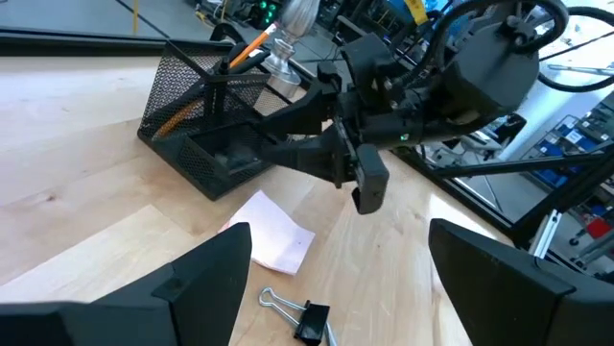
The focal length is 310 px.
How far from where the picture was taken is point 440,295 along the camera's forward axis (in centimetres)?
37.1

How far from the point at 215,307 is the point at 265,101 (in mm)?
392

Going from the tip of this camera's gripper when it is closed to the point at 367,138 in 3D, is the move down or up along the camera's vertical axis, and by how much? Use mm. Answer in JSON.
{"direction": "up", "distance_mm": 53}

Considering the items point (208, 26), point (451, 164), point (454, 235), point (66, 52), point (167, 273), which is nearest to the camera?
point (167, 273)

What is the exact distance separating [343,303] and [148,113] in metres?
0.252

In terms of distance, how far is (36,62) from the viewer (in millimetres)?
302

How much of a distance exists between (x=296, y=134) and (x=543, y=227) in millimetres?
622

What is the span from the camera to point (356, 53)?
0.867ft

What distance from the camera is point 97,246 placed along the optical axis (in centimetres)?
20.1

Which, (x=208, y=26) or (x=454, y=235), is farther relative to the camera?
(x=208, y=26)

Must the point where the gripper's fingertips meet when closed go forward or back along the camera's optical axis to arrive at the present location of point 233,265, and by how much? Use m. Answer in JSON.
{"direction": "back", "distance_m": 0.023}

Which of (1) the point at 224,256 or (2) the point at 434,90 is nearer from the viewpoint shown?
(1) the point at 224,256

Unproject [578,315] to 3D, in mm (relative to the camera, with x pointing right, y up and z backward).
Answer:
(47, -24, -53)

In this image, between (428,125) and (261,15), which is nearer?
(428,125)

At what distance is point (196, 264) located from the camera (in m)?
0.073

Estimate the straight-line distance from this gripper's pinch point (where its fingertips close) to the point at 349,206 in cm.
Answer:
31.4

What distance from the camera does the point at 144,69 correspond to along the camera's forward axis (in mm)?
400

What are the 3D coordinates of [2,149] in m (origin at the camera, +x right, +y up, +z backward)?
(-0.217, 0.019, -0.217)

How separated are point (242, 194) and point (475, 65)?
0.235 m

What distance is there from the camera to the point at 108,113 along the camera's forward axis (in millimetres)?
303

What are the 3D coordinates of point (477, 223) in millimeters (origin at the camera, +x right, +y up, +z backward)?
(354, -99, -651)

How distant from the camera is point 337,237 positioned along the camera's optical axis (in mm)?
348

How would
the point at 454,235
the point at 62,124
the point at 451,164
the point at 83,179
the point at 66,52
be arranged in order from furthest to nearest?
1. the point at 451,164
2. the point at 66,52
3. the point at 62,124
4. the point at 83,179
5. the point at 454,235

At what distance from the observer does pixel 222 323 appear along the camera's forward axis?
80 mm

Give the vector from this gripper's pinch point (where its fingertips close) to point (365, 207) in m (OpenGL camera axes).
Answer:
(0.037, -0.007, -0.151)

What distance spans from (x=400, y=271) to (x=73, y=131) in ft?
1.179

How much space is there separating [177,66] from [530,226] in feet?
2.491
